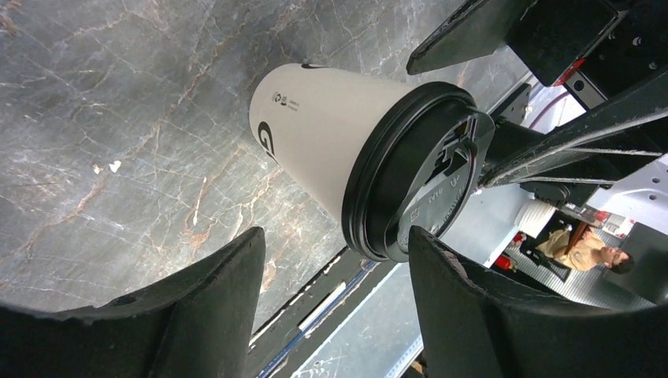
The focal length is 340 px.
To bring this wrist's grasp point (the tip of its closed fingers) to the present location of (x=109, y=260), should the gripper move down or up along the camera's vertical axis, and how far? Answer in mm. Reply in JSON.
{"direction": "down", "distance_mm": 21}

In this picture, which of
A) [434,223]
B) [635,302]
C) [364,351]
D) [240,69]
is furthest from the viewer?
[635,302]

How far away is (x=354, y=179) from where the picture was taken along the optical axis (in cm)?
13.4

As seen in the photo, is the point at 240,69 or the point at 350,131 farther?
the point at 240,69

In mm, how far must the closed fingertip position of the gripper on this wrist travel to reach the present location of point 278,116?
69

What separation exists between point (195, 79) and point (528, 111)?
1.690ft

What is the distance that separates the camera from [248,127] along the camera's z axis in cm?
21.2

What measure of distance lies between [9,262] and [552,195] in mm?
472

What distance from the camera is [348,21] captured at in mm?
227

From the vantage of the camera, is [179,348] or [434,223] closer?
[179,348]

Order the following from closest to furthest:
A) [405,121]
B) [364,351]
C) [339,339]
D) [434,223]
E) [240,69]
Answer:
1. [405,121]
2. [434,223]
3. [240,69]
4. [339,339]
5. [364,351]

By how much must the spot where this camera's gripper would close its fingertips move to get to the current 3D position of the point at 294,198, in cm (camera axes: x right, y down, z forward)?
(-3.4, -1.2, 12.1)

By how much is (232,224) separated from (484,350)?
19.9 centimetres

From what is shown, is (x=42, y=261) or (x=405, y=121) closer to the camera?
(x=405, y=121)

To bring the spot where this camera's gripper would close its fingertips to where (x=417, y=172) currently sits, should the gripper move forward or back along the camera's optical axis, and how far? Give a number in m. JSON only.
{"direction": "back", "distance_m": 0.021}

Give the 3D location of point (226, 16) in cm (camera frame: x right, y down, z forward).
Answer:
(-5.8, -8.9, 17.3)

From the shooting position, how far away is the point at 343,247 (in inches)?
14.20

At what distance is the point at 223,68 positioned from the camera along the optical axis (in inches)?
7.26

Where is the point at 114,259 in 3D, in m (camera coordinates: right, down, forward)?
(-0.128, 0.039, 0.192)

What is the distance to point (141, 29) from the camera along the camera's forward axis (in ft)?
0.496

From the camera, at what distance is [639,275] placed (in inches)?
128.74

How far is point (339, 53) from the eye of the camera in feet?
0.769

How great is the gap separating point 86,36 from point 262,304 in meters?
0.237

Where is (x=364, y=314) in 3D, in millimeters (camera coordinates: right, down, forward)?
(34, 172, 468)

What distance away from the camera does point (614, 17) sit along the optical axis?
0.538 ft

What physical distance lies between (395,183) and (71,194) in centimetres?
15.4

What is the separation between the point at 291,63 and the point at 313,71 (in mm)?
30
